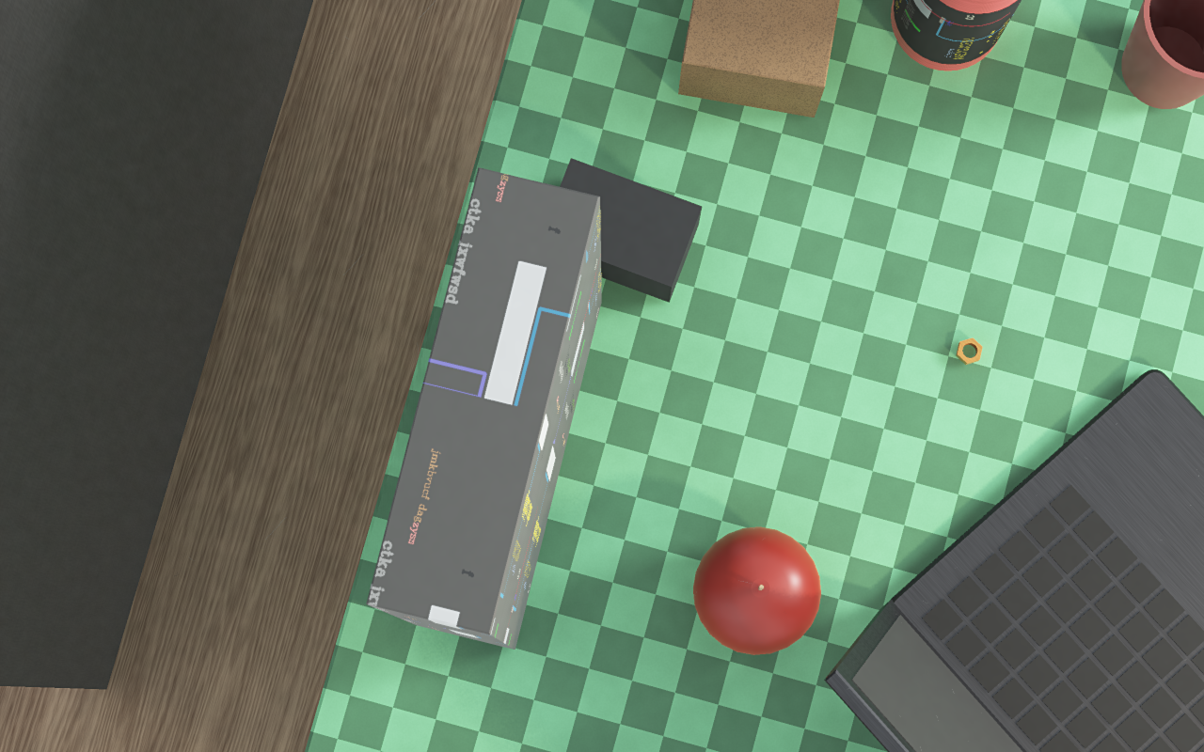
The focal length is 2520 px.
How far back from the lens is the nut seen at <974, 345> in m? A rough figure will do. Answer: 1.4 meters.
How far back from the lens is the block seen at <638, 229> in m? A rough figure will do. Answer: 1.4 meters.
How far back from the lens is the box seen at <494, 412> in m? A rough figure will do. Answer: 1.1 meters.
